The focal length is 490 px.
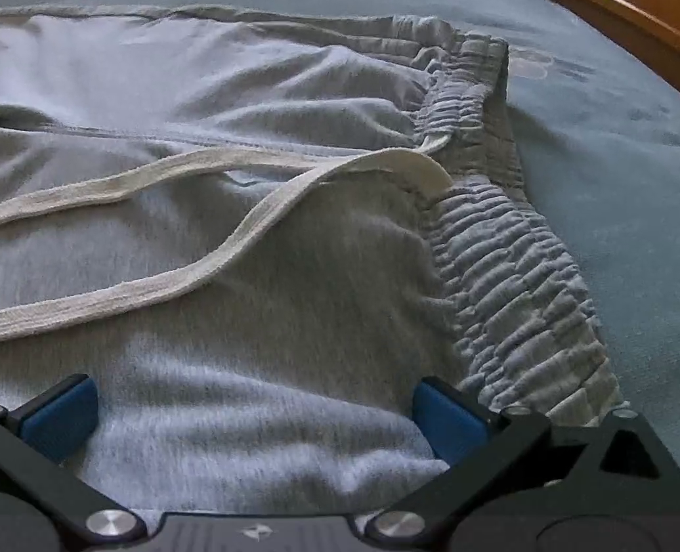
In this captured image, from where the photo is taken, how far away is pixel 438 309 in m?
0.154

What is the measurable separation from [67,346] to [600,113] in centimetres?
38.6

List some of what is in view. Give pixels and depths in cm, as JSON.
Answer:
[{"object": "ribbed waistband", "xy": [503, 237], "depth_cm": 15.6}, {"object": "bed", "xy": [668, 225], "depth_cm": 23.0}]

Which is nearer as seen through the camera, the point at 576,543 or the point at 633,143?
the point at 576,543

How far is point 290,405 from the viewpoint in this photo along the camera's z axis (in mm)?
132

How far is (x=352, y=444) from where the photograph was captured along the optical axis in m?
0.124

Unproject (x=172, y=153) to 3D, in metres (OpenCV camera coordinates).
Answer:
(-0.075, -0.056, 0.208)

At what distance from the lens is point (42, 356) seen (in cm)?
13.3

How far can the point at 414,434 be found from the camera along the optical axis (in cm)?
13.0

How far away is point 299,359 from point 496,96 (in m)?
0.220

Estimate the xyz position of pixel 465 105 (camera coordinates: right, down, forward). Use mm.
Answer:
(64, -83, 226)

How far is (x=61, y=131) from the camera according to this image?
0.712 feet

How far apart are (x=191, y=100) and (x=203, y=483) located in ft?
0.694

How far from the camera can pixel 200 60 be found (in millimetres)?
295

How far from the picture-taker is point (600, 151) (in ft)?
0.920

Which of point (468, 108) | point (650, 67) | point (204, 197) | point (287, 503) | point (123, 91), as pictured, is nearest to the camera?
point (287, 503)

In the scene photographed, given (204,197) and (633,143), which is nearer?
(204,197)

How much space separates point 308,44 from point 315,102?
0.119m
